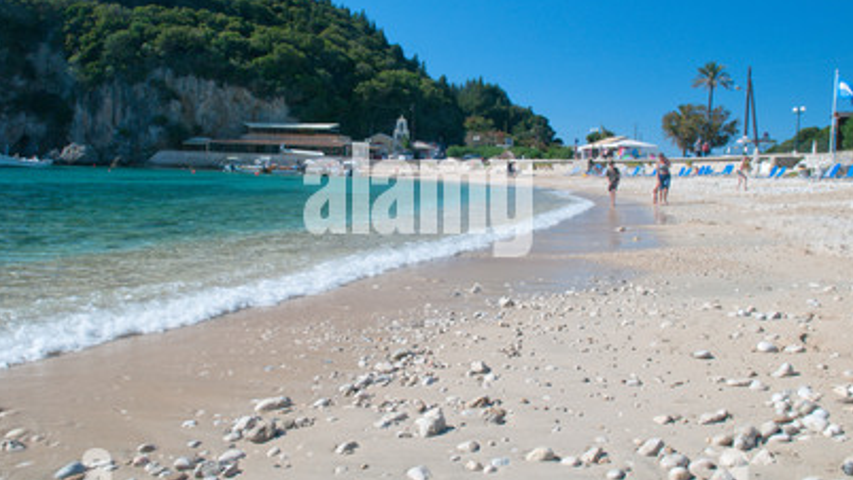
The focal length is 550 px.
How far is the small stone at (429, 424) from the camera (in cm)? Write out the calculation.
Edges: (416, 427), (446, 418)
Actual span ≈ 18.9 cm
Apparent span = √((446 - 416)² + (427 - 418)²) = 31 px
Depth = focal length × actual span / apparent span = 550 × 18.9 / 31 = 335.3 cm
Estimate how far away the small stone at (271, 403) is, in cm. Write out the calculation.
Edges: (254, 407), (291, 401)
Actual span ≈ 26.6 cm
Apparent span = √((291 - 254)² + (407 - 401)²) = 37 px
Depth = focal length × actual span / apparent span = 550 × 26.6 / 37 = 395.4 cm
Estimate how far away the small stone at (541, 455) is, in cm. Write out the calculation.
Edges: (525, 457), (559, 457)
Actual span ≈ 18.1 cm
Apparent span = 559 - 525 = 34 px
Depth = focal length × actual span / apparent span = 550 × 18.1 / 34 = 292.8 cm
